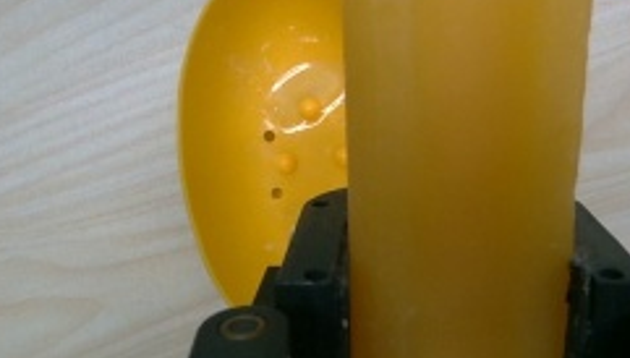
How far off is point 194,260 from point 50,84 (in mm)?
88

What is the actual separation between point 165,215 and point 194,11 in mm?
81

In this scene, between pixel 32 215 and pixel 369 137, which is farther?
pixel 32 215

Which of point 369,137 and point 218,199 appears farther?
point 218,199

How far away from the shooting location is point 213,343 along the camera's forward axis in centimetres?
6.9

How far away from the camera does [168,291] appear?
238 millimetres

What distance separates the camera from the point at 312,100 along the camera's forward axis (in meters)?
0.208

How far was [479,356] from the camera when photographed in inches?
2.87

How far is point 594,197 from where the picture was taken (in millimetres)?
226

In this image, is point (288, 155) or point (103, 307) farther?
point (103, 307)

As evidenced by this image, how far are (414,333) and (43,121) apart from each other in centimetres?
20.7

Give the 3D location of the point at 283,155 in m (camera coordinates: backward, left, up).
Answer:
(-0.210, 0.011, 0.008)

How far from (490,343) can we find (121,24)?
206 mm

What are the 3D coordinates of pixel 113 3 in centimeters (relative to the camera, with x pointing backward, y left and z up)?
(-23.4, 7.7, 6.8)

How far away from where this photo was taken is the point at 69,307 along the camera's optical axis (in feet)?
0.790

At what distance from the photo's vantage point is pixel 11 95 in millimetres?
238

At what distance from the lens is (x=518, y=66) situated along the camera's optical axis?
6.4 cm

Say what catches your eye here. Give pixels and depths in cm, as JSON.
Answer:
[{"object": "yellow dish", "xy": [265, 116], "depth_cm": 20.8}]
